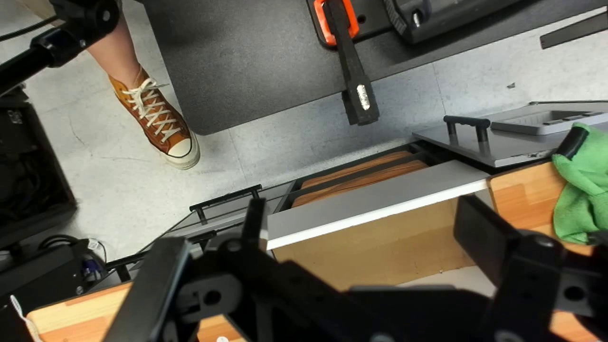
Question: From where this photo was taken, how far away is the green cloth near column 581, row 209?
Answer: Seen from the camera, the green cloth near column 581, row 209 lies at a depth of 392 millimeters.

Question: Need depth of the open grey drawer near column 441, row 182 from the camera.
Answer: Measured from the camera, the open grey drawer near column 441, row 182 is 478 millimeters away.

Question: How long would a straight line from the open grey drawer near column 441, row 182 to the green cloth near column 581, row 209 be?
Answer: Straight-line distance, the open grey drawer near column 441, row 182 to the green cloth near column 581, row 209: 153 millimeters.

